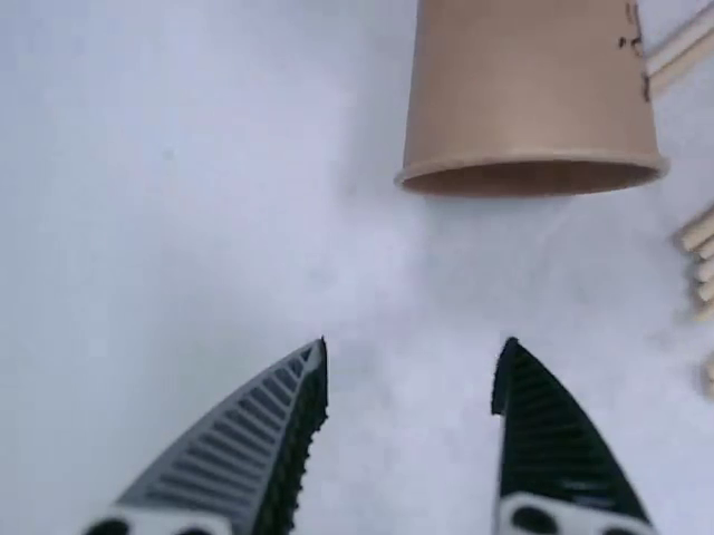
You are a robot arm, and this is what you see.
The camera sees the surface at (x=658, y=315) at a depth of seventeen centimetres.
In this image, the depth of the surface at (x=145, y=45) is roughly twenty-three centimetres.
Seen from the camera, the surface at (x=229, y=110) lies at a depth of twenty-two centimetres.
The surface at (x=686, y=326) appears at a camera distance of seventeen centimetres.
